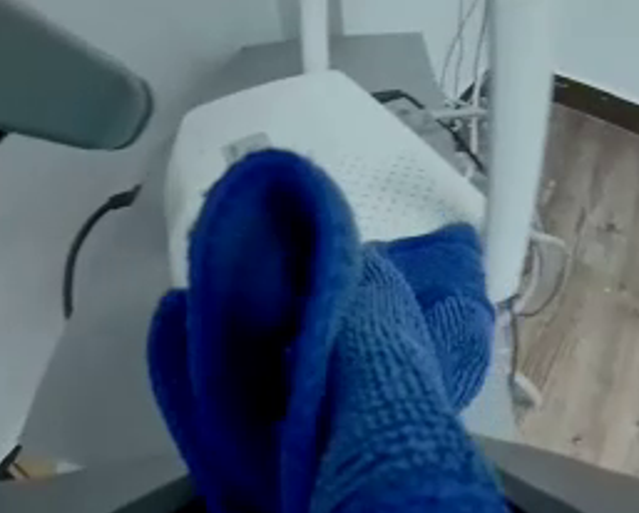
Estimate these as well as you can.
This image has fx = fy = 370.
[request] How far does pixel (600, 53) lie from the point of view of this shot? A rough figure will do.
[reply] 77 cm
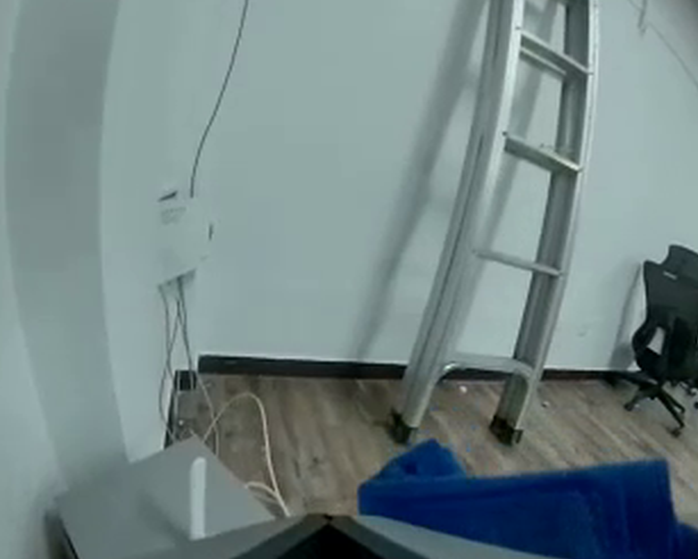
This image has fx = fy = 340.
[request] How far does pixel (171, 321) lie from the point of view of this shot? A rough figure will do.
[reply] 79 cm
